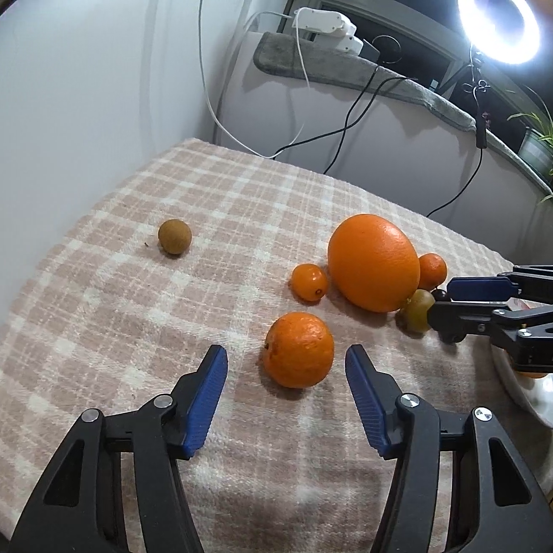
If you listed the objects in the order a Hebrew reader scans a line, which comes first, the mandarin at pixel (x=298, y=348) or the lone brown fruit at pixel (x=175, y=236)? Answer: The mandarin.
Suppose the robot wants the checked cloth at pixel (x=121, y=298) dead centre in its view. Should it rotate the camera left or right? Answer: Left.
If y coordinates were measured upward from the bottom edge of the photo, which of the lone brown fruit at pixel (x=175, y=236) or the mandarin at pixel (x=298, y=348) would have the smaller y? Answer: The mandarin.
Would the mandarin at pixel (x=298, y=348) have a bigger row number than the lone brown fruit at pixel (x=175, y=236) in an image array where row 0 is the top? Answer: Yes.
